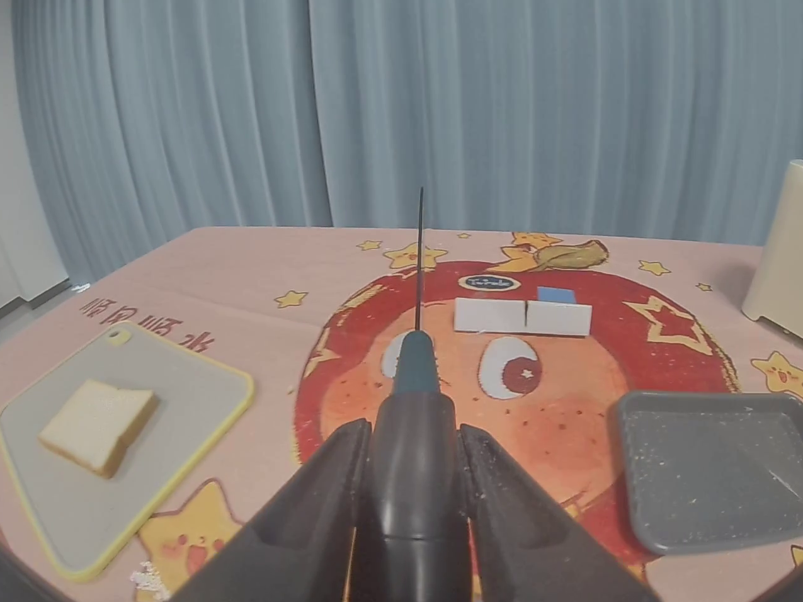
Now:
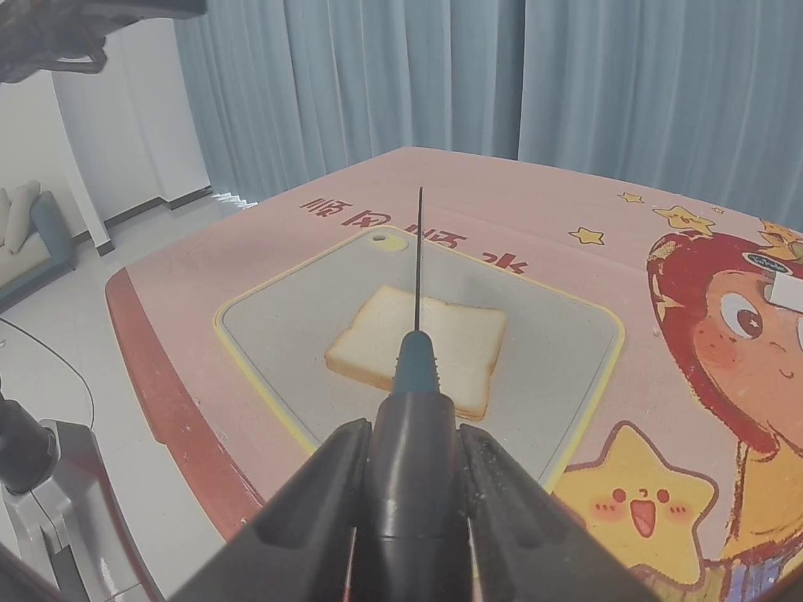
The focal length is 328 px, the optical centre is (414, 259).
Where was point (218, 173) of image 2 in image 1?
[74, 264]
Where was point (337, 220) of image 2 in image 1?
[99, 320]
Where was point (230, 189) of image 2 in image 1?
[87, 280]
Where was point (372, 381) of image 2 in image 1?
[60, 453]
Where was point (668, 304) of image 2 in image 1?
[324, 357]
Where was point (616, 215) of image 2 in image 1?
[337, 268]
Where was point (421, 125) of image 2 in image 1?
[244, 194]
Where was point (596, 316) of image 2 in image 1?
[239, 382]
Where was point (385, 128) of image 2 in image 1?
[214, 201]
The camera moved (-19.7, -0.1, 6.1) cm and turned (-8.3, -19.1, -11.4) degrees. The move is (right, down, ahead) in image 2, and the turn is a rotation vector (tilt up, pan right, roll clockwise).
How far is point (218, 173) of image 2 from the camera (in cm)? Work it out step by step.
Same point in image 1: (74, 264)
Lens distortion: too large to triangulate
Estimated depth: about 264.1 cm
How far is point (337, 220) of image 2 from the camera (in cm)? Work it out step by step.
Same point in image 1: (99, 320)
Lens distortion: too large to triangulate
Estimated depth: about 38.0 cm
